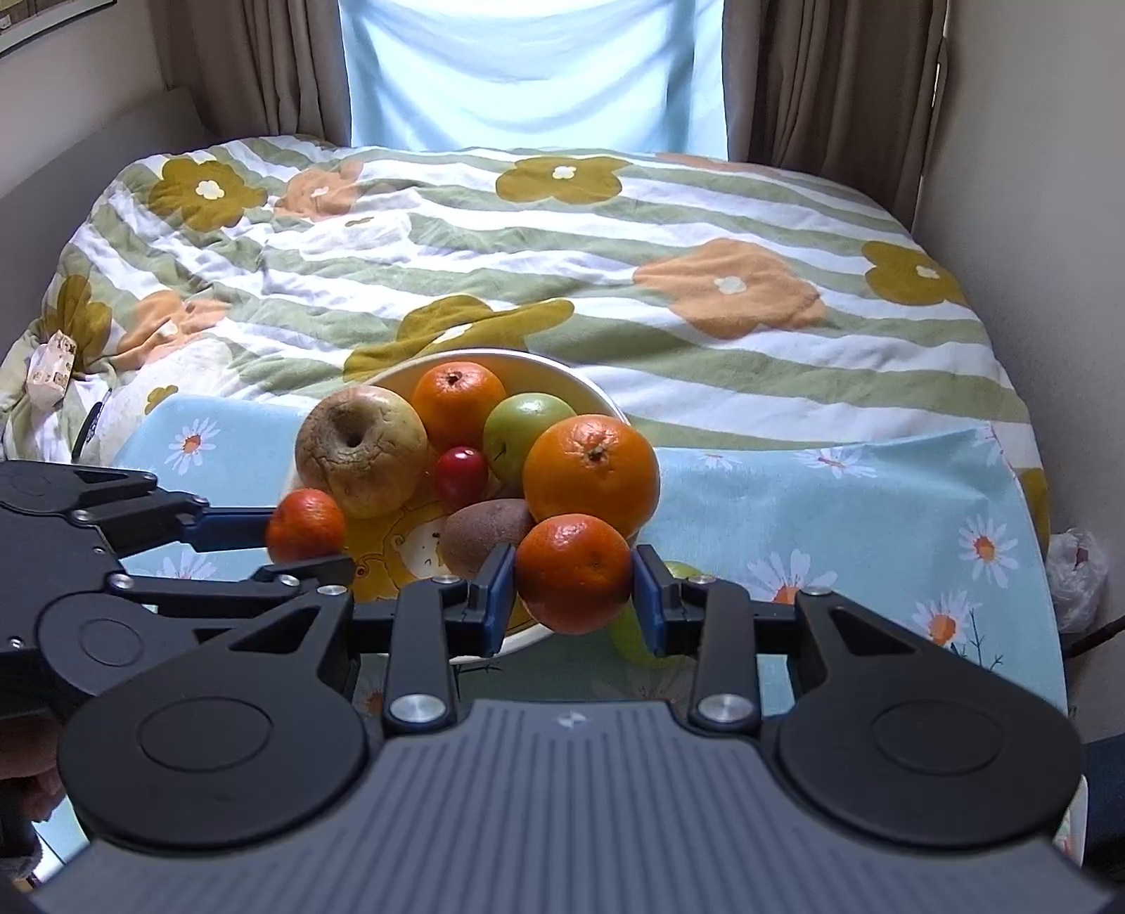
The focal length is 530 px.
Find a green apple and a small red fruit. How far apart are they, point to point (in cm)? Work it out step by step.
Green apple: at (521, 417), depth ≈ 26.9 cm
Small red fruit: at (463, 467), depth ≈ 27.4 cm
Offset across the image ≈ 4.1 cm
Depth offset = 27.4 - 26.9 = 0.5 cm
Straight-line distance = sqrt(offset across the image^2 + depth offset^2) = sqrt(4.1^2 + 0.5^2) = 4.1 cm
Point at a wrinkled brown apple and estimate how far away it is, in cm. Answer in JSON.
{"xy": [361, 442], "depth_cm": 25.5}
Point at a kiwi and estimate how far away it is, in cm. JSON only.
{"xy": [482, 525], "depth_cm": 24.1}
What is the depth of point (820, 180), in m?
1.08
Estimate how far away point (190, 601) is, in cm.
11.7
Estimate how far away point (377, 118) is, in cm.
135.8
